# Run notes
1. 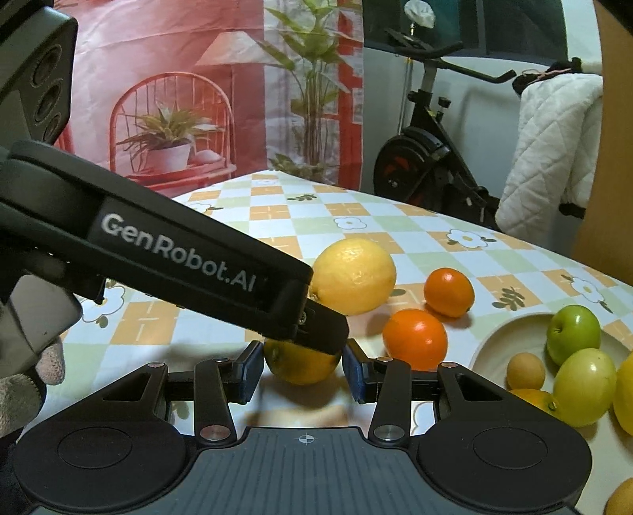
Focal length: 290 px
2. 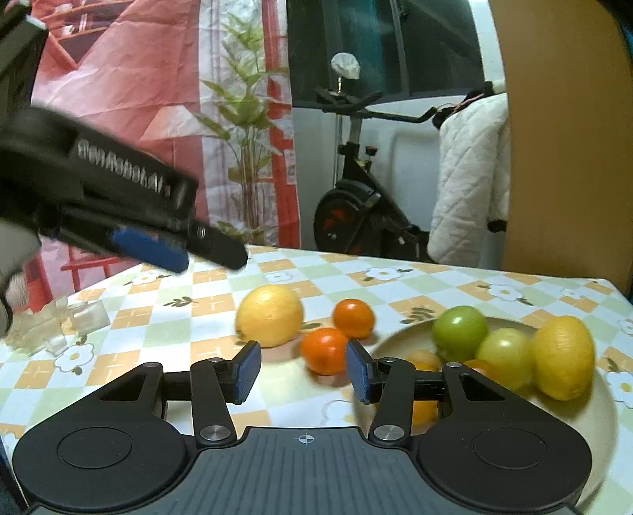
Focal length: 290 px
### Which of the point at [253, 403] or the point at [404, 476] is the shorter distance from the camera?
point at [404, 476]

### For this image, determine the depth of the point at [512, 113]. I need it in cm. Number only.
41.7

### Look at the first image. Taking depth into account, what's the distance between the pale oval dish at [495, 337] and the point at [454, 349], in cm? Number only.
3.4

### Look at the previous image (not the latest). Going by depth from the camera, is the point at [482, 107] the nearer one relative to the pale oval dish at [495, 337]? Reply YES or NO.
NO

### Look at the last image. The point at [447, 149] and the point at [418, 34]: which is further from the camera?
point at [418, 34]

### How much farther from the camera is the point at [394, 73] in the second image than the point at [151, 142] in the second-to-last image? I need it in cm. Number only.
54.3

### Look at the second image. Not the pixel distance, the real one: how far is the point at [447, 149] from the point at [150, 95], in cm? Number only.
98.1

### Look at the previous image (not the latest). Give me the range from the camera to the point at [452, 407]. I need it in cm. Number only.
6.4

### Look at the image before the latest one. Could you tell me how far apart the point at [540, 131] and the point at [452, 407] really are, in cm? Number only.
78.1

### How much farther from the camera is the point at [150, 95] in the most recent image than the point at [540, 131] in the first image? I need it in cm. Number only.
29.0

